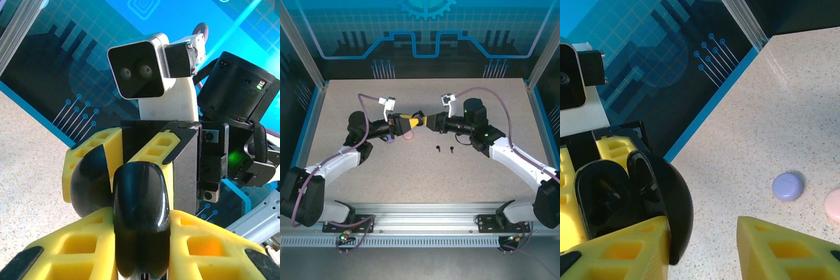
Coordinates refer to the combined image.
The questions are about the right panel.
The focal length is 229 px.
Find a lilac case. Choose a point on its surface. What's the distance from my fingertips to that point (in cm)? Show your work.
Where the fingertips would meet: at (703, 226), depth: about 9.3 cm
Lilac case: at (788, 186), depth: about 36.7 cm
Ahead = object depth - fingertip depth = 36.7 - 9.3 = 27.4 cm
Right of the fingertips: about 14.0 cm
Down from the fingertips: about 3.7 cm
Distance = sqrt(ahead^2 + right^2 + down^2) = sqrt(27.4^2 + 14.0^2 + 3.7^2) = 31.0 cm
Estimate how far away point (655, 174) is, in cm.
8.9
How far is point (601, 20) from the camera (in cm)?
57.7
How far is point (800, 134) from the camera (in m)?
0.43
